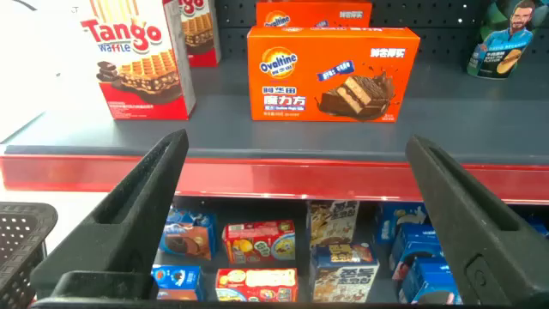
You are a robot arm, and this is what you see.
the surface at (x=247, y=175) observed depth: 28.6 cm
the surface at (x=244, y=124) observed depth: 33.0 cm
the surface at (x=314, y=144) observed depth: 29.7 cm
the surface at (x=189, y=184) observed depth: 29.3 cm
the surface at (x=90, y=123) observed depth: 33.6 cm
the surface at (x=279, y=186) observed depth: 28.8 cm
